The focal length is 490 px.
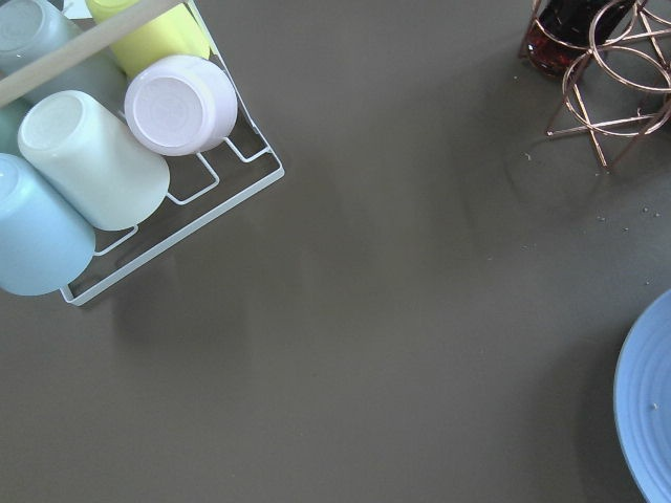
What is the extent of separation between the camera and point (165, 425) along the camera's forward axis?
0.403 m

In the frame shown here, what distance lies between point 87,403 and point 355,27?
17.36 inches

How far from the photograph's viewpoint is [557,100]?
0.459 meters

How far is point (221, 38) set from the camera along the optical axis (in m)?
0.520

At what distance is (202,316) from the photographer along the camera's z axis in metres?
0.428

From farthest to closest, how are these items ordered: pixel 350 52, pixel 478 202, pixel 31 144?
pixel 350 52
pixel 478 202
pixel 31 144

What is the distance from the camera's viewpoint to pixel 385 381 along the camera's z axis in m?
0.397

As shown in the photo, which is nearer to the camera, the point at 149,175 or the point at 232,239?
the point at 149,175

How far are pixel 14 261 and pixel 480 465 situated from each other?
36.3 cm

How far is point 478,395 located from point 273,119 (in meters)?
0.316

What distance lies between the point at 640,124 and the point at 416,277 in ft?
0.823

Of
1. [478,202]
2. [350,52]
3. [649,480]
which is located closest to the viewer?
[649,480]

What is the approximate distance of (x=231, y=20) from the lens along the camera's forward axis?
0.526m

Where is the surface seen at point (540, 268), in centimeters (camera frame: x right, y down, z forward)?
(17.3, 1.2, 41.3)

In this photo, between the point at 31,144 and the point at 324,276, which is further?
the point at 324,276

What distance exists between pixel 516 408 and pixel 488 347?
0.050 metres

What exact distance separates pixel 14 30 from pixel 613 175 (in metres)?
0.490

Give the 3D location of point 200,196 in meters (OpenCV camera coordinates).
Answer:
(-0.128, -0.055, 0.463)

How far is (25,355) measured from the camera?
1.422 ft

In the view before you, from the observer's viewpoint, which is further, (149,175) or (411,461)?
(411,461)

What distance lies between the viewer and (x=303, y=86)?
19.33 inches

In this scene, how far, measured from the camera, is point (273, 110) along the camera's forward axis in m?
0.486

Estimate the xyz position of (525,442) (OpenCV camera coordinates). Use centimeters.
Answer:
(14.6, 14.5, 37.4)
